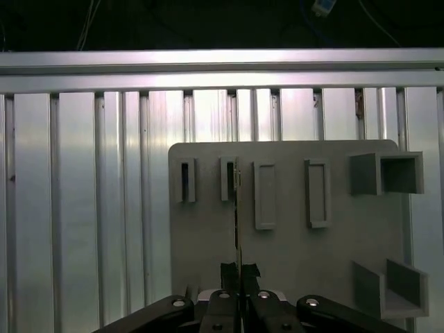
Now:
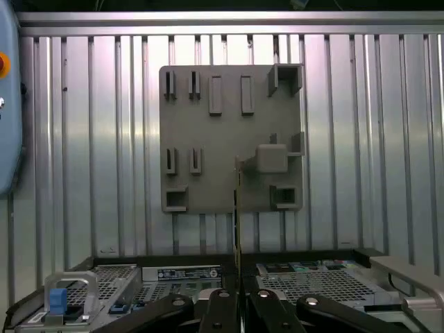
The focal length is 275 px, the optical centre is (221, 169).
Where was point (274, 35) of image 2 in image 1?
[356, 87]
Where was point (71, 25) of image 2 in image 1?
[22, 73]
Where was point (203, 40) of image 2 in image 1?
[241, 97]
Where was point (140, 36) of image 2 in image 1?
[136, 91]
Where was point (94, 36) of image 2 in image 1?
[60, 92]
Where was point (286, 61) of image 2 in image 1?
[377, 133]
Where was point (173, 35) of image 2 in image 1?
[191, 89]
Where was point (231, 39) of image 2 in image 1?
[287, 96]
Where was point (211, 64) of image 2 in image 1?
[255, 139]
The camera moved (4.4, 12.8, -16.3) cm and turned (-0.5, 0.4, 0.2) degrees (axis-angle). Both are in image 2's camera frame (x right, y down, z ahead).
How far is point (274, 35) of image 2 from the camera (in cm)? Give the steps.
Same point in image 1: (356, 87)
Lens distortion: small
With the camera's turn undone = (356, 87) rotated by (0.5, -0.4, -0.2) degrees = (354, 84)
Shift in x = 354 - 274 = 80 px
Pixels from centre = 354 - 221 = 133 px
Depth = (focal length * move right - pixels from centre * move ahead) / shift = (275 * 4.4 - 133 * (-16.3)) / 80 = (1210 - (-2167.9)) / 80 = 3377.9 / 80 = 42.2 cm
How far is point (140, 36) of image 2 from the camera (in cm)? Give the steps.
Same point in image 1: (136, 91)
Lens distortion: small
With the camera's turn undone = (136, 91) rotated by (0.5, -0.4, -0.2) degrees = (133, 89)
Shift in y = 89 - 36 = 53 px
Pixels from centre = 89 - 169 = -80 px
Depth = (focal length * move down - pixels from centre * move ahead) / shift = (275 * 12.8 - (-80) * (-16.3)) / 53 = (3520 - 1304) / 53 = 2216 / 53 = 41.8 cm
